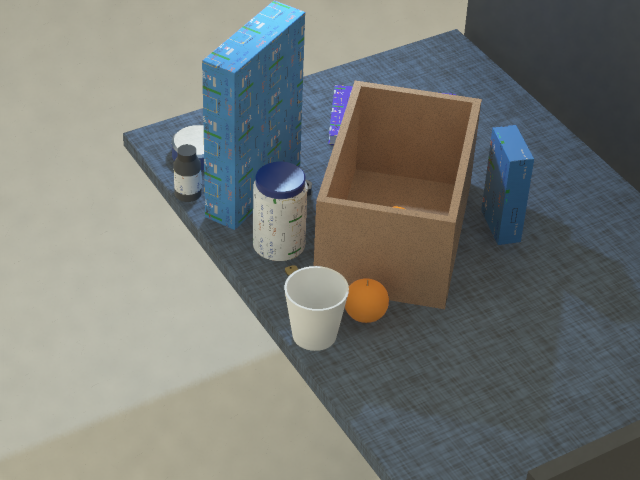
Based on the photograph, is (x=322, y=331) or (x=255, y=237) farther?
(x=255, y=237)

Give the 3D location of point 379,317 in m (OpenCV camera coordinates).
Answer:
(0.086, 0.112, 2.244)

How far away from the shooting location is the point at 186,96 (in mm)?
3885

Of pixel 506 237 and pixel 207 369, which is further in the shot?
pixel 207 369

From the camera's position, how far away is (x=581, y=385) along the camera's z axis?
218.6 cm

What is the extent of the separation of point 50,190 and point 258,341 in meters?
0.687

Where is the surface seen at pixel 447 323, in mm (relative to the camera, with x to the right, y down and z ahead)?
(187, 122, 2269)

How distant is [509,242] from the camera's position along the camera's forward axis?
2.403m

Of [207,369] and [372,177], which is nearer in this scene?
[372,177]

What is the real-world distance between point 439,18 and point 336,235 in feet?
6.751

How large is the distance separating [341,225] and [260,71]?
10.28 inches

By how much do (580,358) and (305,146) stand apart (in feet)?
2.031

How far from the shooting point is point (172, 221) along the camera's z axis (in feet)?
11.575

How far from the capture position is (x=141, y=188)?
11.849 ft

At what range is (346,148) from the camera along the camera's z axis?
2.355 m

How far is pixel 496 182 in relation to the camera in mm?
2367

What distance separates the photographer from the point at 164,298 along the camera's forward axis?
131.47 inches

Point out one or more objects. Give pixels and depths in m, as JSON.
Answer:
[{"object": "cup", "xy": [315, 305], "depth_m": 2.248}, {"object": "jar", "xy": [279, 211], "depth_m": 2.283}]
